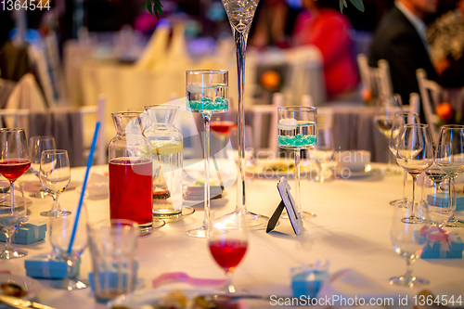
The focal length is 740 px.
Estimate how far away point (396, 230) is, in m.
1.229
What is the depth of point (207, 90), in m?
1.466
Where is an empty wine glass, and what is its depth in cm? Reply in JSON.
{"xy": [415, 158], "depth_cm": 155.2}
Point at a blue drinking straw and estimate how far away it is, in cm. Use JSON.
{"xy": [83, 186], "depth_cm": 130.1}
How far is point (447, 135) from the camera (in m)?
1.562
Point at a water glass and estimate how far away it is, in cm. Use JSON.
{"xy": [113, 257], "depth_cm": 112.7}
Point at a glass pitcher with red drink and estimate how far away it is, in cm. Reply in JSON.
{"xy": [131, 172], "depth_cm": 147.2}
